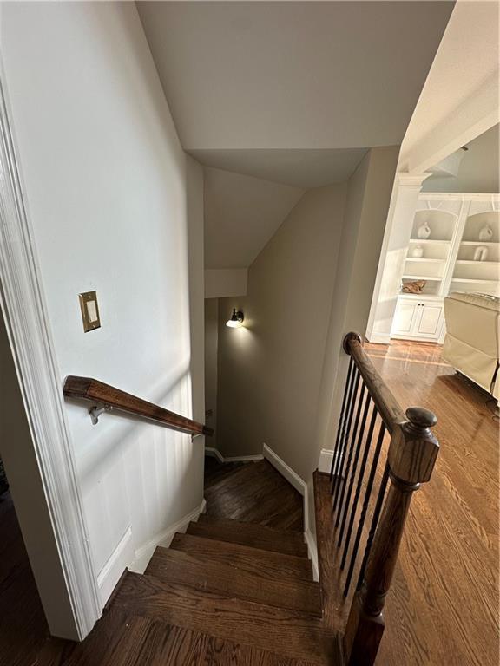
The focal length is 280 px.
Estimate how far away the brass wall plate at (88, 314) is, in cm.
88.2
